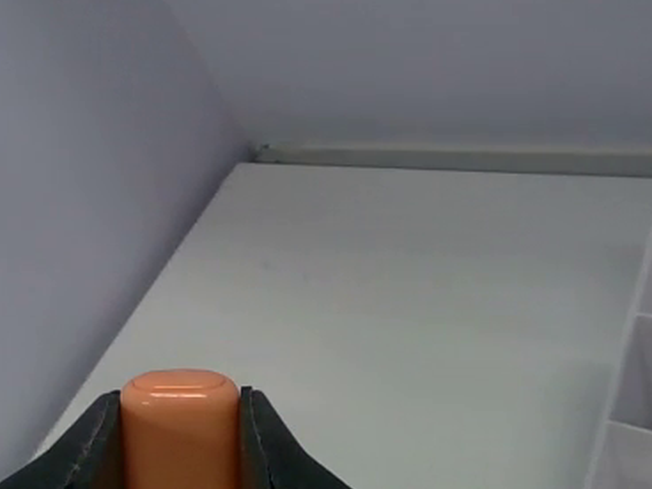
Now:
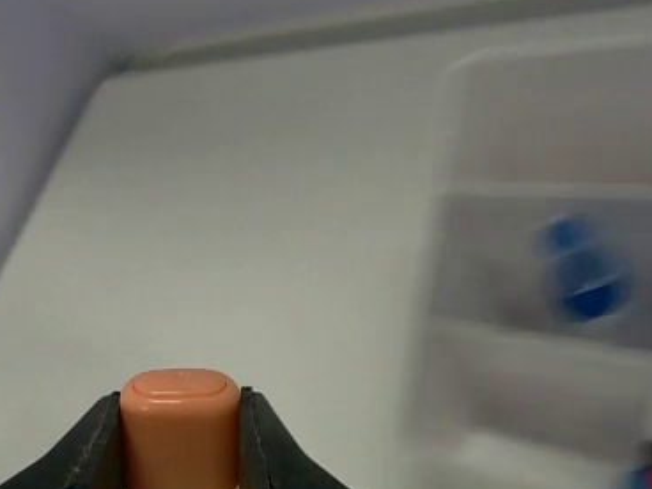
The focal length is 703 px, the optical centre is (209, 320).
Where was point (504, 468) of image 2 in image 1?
out of view
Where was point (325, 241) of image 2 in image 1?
[472, 344]
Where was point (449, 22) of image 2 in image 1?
[590, 168]
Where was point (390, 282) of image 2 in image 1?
[539, 389]
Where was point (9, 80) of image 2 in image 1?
[160, 152]
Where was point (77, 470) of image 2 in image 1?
on the gripper
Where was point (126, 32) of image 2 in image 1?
[273, 127]
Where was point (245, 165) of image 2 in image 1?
[388, 264]
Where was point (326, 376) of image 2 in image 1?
[476, 465]
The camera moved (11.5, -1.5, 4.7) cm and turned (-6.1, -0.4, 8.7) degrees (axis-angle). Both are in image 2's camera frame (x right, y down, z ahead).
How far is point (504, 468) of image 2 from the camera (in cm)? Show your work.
Match in image 1: out of view, so can't triangulate
Depth by eye ≈ 32.2 cm
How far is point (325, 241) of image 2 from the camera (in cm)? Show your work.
Match in image 1: (472, 344)
Lens distortion: small
Corrected for the turn = (472, 344) rotated by (6.1, 0.4, -8.7) degrees = (474, 228)
Disparity in x = 474 - 325 = 149 px
Pixels from centre = 474 - 209 = 265 px
Depth = (focal length × move right - pixels from centre × move ahead) / disparity = (703 × 11.5 - 265 × 4.7) / 149 = (8084.5 - 1245.5) / 149 = 6839 / 149 = 45.9 cm
